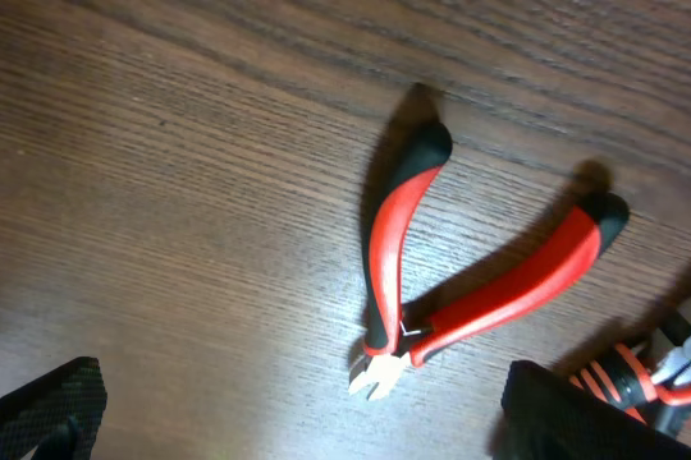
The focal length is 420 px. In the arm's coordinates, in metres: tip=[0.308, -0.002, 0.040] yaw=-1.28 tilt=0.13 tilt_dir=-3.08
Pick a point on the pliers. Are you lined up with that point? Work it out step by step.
Pliers: pixel (649, 377)
Going straight down, the gripper lands at: (308, 255)
Offset right in the image ≈ 0.116 m
Offset up in the image ≈ -0.038 m
Image right, in the arm's axes = (cos(yaw), sin(yaw)) = (cos(-1.28), sin(-1.28)) = (0.287, -0.958)
Image up, in the arm's axes = (-sin(yaw), cos(yaw)) = (0.958, 0.287)
Move = offset right × image right + offset up × image up = 0.116 × (0.287, -0.958) + (-0.038) × (0.958, 0.287) = (-0.003, -0.122) m
New position = tip + move = (0.308, -0.002) + (-0.003, -0.122) = (0.305, -0.124) m
Length of the move = √((-0.003)² + (-0.122)²) = 0.122 m
Lined up (within 0.02 m)? 0.122 ≥ 0.02, so no
